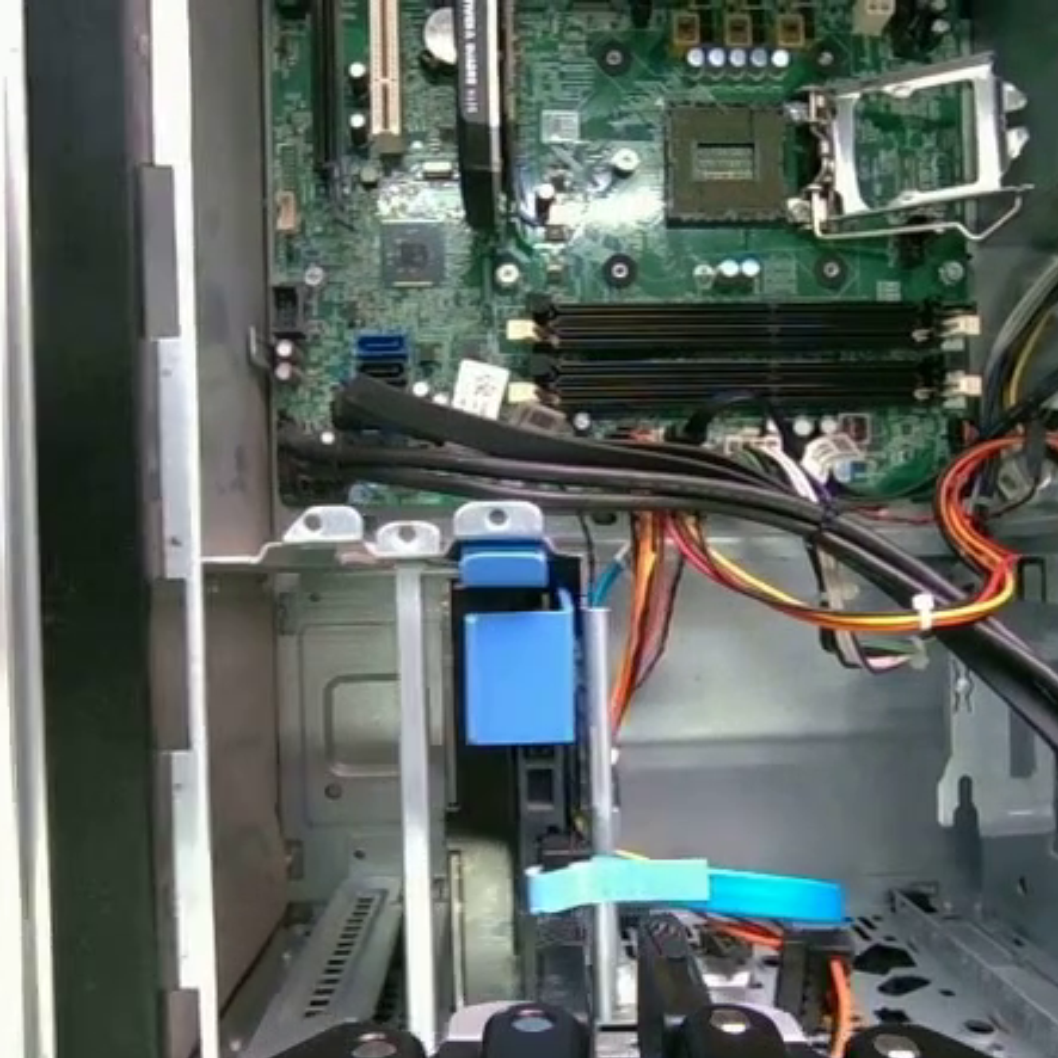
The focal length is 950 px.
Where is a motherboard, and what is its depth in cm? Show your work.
Position in the image: (540, 208)
Opposite edges: (273, 248), (966, 248)
Apparent size = 966 - 273 = 693 px
Physical size ≈ 24.2 cm
Depth = focal length × physical size / apparent size = 950 × 24.2 / 693 = 33.2 cm
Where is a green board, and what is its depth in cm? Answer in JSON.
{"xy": [605, 82], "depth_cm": 32.9}
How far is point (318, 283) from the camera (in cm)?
32.1
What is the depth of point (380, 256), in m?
0.323
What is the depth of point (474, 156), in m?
0.260
